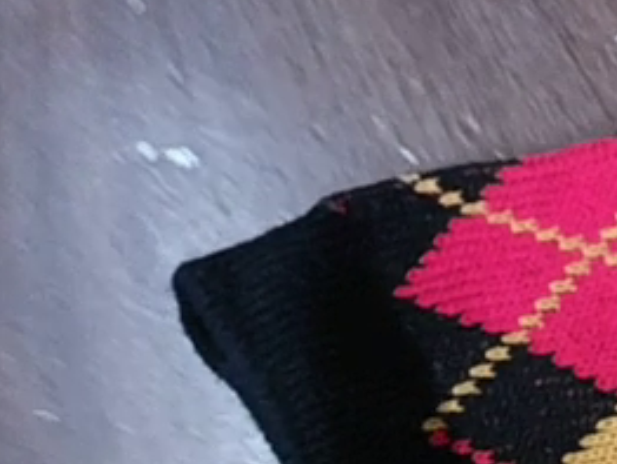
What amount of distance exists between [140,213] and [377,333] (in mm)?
48

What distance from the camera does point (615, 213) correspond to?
10.0 centimetres

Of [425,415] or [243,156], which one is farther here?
[243,156]

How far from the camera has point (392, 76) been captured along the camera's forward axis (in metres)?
0.121

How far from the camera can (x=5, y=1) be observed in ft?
0.505

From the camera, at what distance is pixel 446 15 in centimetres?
12.0

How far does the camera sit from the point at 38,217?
0.141 metres

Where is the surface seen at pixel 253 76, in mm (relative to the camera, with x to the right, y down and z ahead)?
(-9, -26, 130)

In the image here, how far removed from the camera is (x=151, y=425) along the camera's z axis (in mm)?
127

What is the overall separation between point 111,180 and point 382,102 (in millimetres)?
49

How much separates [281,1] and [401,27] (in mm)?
22

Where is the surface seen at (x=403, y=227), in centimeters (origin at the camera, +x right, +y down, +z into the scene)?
(1.3, -0.1, 11.1)

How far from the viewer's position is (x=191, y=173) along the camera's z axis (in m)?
0.131

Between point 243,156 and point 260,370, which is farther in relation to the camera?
point 243,156

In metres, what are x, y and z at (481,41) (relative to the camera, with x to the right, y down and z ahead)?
(0.026, -0.029, 0.117)

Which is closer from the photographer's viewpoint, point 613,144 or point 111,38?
point 613,144

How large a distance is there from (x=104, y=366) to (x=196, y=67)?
0.175 ft

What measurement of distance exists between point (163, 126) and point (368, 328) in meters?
0.052

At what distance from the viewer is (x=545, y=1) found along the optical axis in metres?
0.114

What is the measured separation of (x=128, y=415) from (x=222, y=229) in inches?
1.38

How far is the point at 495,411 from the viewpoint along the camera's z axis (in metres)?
0.102
